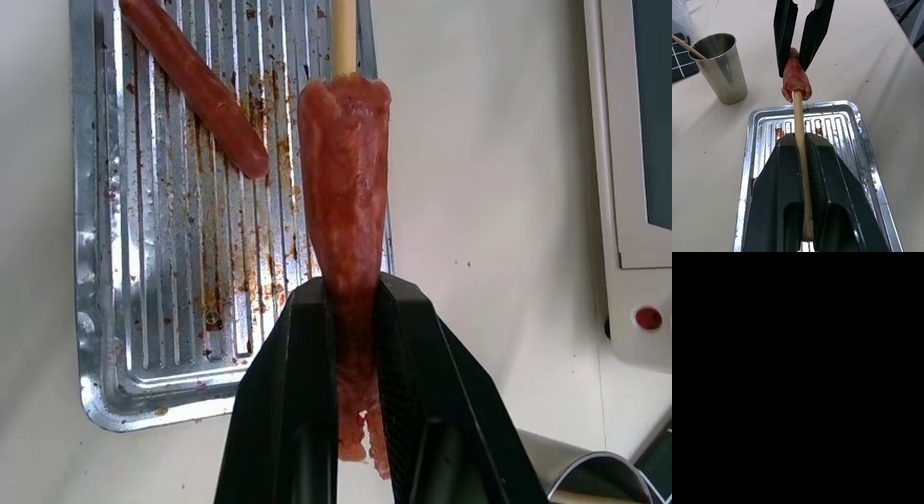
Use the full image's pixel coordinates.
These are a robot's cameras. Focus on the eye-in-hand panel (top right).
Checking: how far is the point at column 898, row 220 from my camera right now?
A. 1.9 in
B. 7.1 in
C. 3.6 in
B.
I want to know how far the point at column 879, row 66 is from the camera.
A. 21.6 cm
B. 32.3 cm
B.
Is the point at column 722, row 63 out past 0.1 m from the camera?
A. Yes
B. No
A.
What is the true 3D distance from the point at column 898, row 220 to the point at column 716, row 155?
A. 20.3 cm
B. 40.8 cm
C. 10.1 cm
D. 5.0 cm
A.
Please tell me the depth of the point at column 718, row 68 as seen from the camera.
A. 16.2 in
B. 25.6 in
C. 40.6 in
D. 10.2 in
D.
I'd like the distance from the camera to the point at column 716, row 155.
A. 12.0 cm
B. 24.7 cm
B.
